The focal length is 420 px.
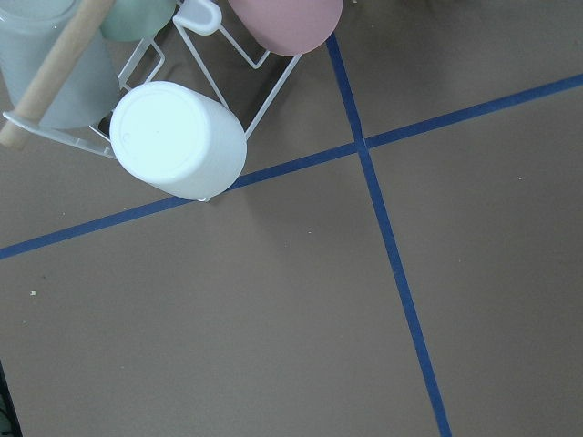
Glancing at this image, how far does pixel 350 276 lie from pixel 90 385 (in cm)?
27.1

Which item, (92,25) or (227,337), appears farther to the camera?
(227,337)

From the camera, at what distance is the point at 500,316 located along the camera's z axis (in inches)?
14.94

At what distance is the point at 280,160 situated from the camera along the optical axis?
0.39 meters

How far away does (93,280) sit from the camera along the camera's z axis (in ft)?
1.33

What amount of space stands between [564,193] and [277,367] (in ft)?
0.99

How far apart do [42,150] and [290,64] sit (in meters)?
0.25

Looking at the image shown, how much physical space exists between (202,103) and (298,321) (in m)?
0.23

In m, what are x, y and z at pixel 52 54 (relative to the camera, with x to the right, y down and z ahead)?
(-0.130, -0.091, 0.229)

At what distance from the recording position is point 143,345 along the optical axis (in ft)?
1.33

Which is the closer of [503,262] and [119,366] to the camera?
[503,262]

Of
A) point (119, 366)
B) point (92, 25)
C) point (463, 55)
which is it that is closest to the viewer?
point (92, 25)

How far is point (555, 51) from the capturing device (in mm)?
372

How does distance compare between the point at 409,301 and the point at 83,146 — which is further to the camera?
the point at 409,301

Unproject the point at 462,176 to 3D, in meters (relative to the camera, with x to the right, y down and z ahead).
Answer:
(0.153, -0.040, 0.380)

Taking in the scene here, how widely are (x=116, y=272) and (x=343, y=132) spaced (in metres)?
0.25

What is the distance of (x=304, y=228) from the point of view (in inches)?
15.41

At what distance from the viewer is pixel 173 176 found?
23.6 cm

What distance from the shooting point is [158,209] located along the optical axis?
0.40 meters

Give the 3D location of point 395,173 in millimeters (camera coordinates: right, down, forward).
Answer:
(94, -43, 384)

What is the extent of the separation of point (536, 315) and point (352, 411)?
0.614 feet

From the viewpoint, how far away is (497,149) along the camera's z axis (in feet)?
1.24

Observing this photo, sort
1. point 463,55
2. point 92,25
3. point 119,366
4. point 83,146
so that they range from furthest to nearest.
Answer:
point 119,366
point 463,55
point 83,146
point 92,25
